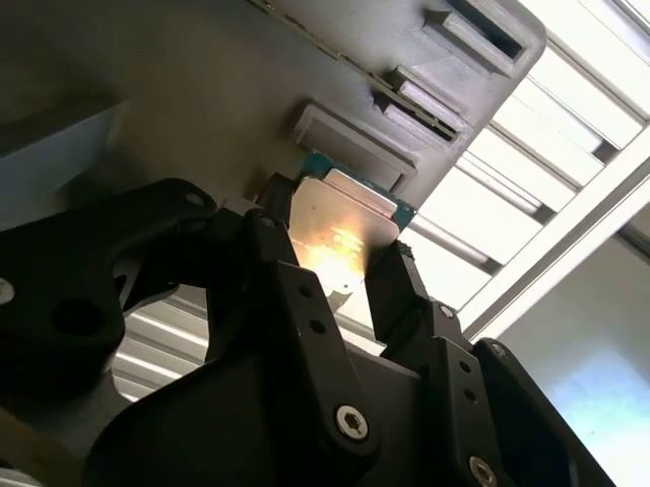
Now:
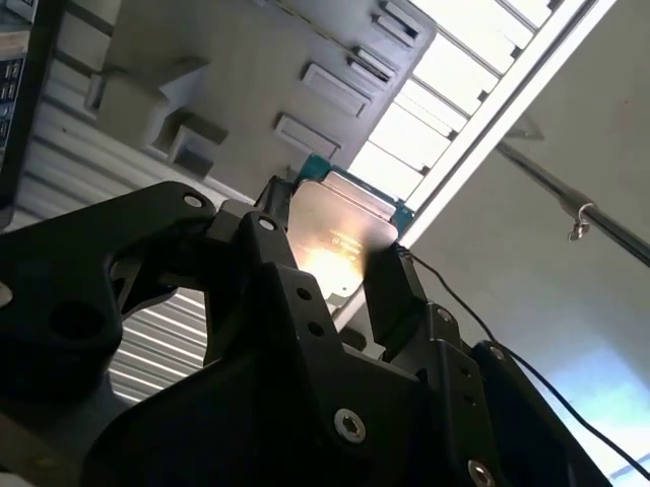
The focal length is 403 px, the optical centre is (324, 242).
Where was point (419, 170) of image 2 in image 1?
[485, 269]
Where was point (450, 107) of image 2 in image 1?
[549, 173]
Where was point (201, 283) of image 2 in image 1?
on the gripper
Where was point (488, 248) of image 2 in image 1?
hidden
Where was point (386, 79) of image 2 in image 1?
[450, 136]
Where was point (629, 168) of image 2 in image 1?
out of view
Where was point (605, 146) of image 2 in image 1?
hidden
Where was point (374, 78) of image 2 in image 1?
[427, 134]
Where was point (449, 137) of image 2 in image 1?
[540, 220]
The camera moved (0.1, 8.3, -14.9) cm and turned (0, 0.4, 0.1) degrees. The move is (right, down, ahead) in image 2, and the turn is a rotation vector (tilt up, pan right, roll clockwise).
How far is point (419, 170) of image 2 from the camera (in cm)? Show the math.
In image 1: (485, 269)
Lens distortion: small
With the camera's turn undone = (485, 269) rotated by (0, -0.4, -0.1) degrees = (482, 269)
Disparity in y = 269 - 170 = 99 px
Pixels from centre = 269 - 242 = 27 px
Depth = (focal length * move down - pixels from centre * move ahead) / disparity = (403 * 8.3 - 27 * (-14.9)) / 99 = (3344.9 - (-402.3)) / 99 = 3747.2 / 99 = 37.9 cm
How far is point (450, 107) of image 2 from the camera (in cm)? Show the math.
In image 1: (549, 173)
Lens distortion: small
With the camera's turn undone = (549, 173) rotated by (0, -0.4, -0.1) degrees = (545, 173)
Disparity in x = 545 - 450 = 95 px
Pixels from centre = 545 - 324 = 221 px
Depth = (focal length * move right - pixels from centre * move ahead) / disparity = (403 * 0.1 - 221 * (-14.9)) / 95 = (40.3 - (-3292.9)) / 95 = 3333.2 / 95 = 35.1 cm
